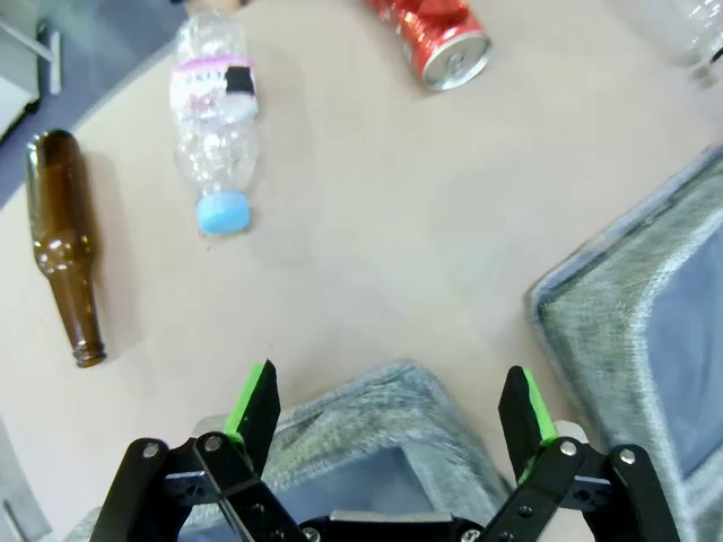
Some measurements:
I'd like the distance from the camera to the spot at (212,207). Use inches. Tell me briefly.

Roughly 9.4 inches.

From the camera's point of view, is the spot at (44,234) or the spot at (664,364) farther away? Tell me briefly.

I think the spot at (44,234).

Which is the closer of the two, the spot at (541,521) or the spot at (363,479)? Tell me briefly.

That's the spot at (541,521).

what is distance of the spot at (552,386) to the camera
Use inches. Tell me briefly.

9.1 inches, roughly.

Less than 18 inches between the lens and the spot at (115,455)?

Yes

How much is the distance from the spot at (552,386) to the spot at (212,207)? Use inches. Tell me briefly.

It's about 9.4 inches.

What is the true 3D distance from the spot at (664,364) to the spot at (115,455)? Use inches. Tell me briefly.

Around 16.2 inches, point to point.

